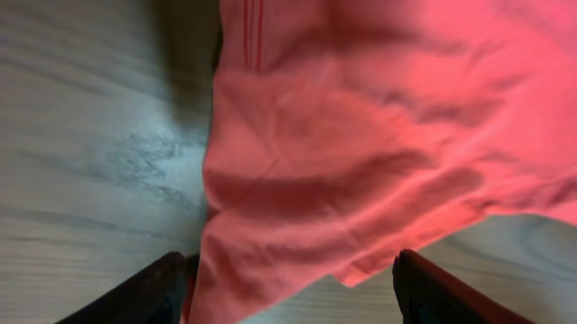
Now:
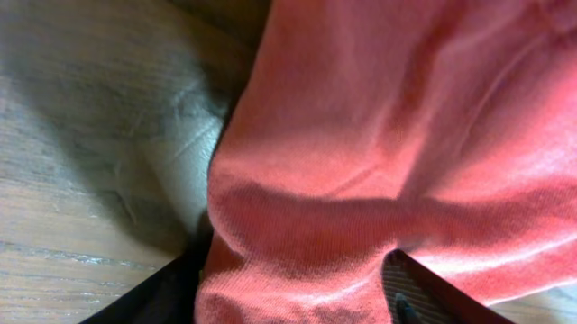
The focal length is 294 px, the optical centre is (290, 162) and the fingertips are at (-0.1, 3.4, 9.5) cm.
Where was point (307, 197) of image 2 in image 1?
[249, 180]
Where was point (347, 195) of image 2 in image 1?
[271, 176]
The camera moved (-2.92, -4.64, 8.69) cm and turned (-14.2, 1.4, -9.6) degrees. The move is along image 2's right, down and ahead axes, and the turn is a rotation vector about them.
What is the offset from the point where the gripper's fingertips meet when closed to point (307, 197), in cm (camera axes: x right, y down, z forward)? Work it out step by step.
In image 1: (249, 180)
Lens distortion: small
Corrected for the turn = (249, 180) rotated by (14.2, -1.4, 9.6) degrees = (245, 99)
Shift in y = 99 - 197 = -98 px
Pixels from centre = 99 - 162 = -63 px
Depth = (focal length * move down - pixels from centre * move ahead) / shift = (294 * (-4.64) - (-63) * 8.69) / (-98) = (-1364.16 - (-547.47)) / (-98) = -816.69 / (-98) = 8.3 cm
Right of the camera = (x - centre x) * depth / focal length = (307 - 290) * 8.3 / 294 = 0.5 cm
Down from the camera = (y - centre y) * depth / focal length = (197 - 162) * 8.3 / 294 = 1.0 cm
From the fingertips = (right, down, depth) - fingertips = (0.5, 1.0, 8.3) - (-0.1, 3.4, 9.5) = (0.6, -2.4, -1.2) cm
Between the fingers? no
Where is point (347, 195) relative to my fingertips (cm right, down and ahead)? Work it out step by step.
In image 1: (271, 176)
Lens distortion: small
Corrected for the turn = (271, 176) rotated by (14.2, -1.4, 9.6) degrees = (267, 99)
Shift in y = 99 - 195 = -96 px
Pixels from centre = 99 - 162 = -63 px
Depth = (focal length * move down - pixels from centre * move ahead) / shift = (294 * (-4.64) - (-63) * 8.69) / (-96) = (-1364.16 - (-547.47)) / (-96) = -816.69 / (-96) = 8.5 cm
Right of the camera = (x - centre x) * depth / focal length = (347 - 290) * 8.5 / 294 = 1.6 cm
Down from the camera = (y - centre y) * depth / focal length = (195 - 162) * 8.5 / 294 = 1.0 cm
From the fingertips = (right, down, depth) - fingertips = (1.6, 1.0, 8.5) - (-0.1, 3.4, 9.5) = (1.7, -2.4, -1.0) cm
Between the fingers? no
